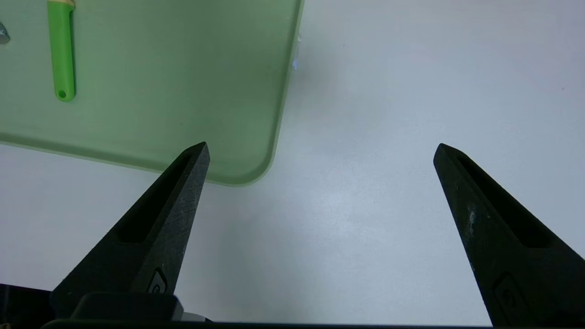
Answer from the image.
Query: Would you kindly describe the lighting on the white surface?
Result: The lighting is soft and fairly dim, with a slightly cool tint on the white surface.
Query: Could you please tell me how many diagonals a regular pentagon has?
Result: A regular pentagon has five diagonals.
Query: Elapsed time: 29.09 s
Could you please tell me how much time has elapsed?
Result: The elapsed time is 29.09 seconds.
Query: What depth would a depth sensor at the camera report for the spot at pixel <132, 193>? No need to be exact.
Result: Around 274 millimeters
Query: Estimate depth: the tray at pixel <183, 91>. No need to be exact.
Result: Around 259 millimeters
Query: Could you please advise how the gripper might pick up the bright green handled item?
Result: It would be best to close the jaws gently across the narrow width of the handle, keeping clear of the tray's rim.
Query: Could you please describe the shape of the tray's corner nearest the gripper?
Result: The tray's corner is smoothly rounded.
